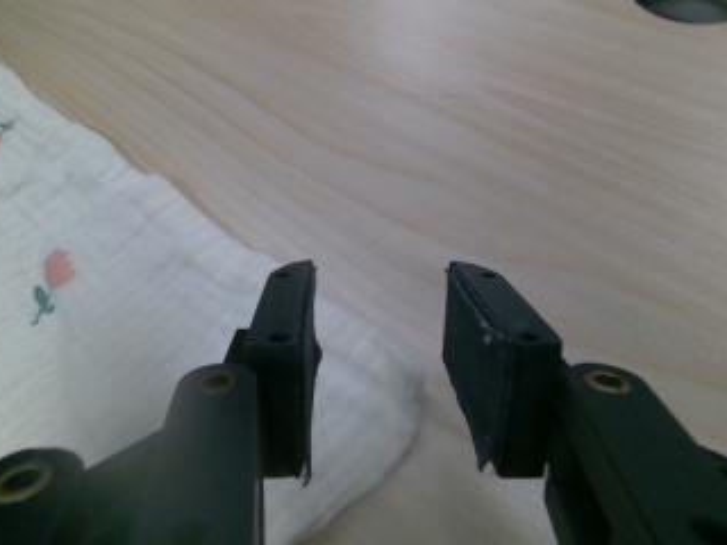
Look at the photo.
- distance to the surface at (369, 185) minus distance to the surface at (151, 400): 1.1in
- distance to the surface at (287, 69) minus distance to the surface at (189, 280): 1.8in
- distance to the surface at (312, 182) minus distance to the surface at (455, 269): 3.1in
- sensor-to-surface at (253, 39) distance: 8.8in
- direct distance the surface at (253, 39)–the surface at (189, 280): 4.9in
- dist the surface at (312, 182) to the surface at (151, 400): 3.6in
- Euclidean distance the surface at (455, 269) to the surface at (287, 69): 5.9in
